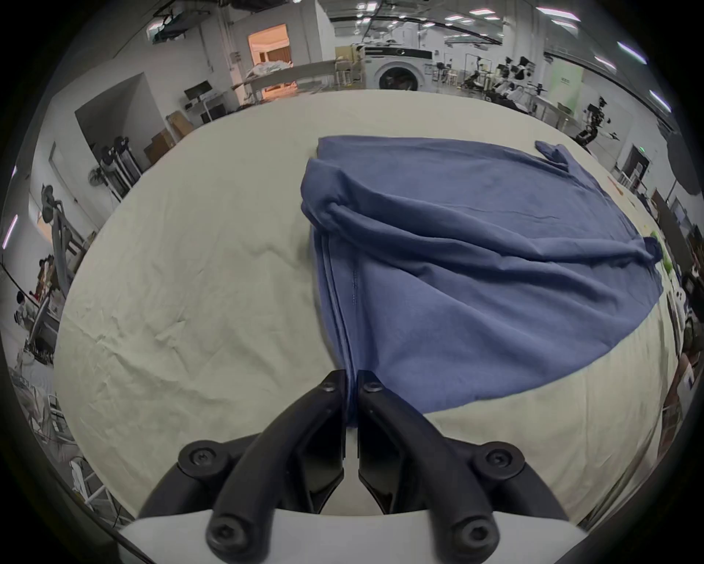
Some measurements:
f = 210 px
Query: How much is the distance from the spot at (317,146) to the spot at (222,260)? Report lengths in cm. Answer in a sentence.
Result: The distance is about 22.8 cm.
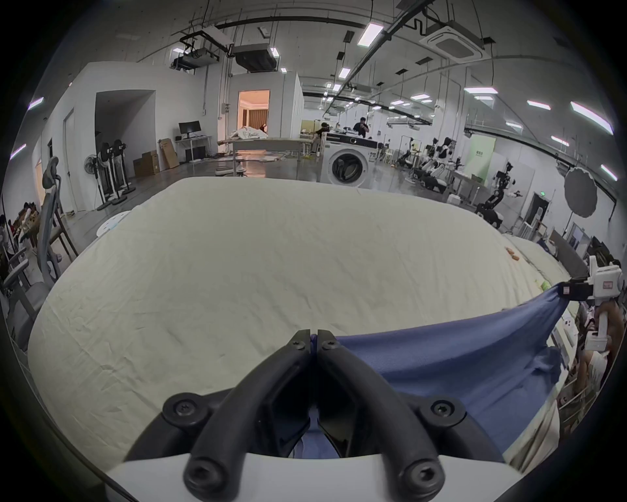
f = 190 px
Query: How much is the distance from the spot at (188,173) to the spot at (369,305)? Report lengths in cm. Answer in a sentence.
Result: The distance is about 466.3 cm.
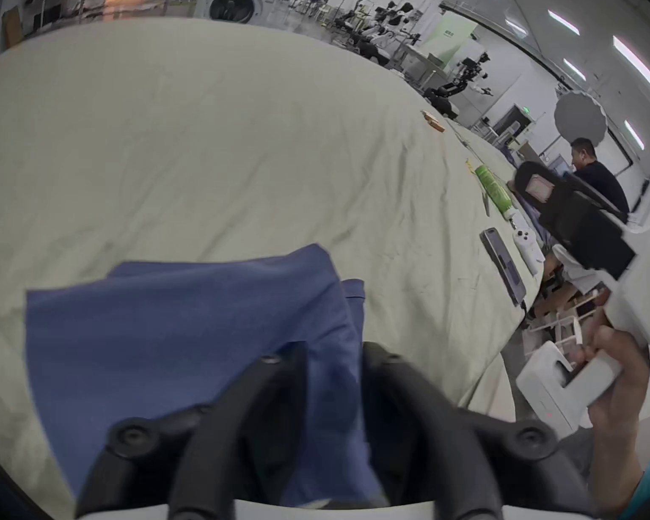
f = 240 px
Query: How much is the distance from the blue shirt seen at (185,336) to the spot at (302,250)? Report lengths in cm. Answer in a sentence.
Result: The distance is about 12.4 cm.
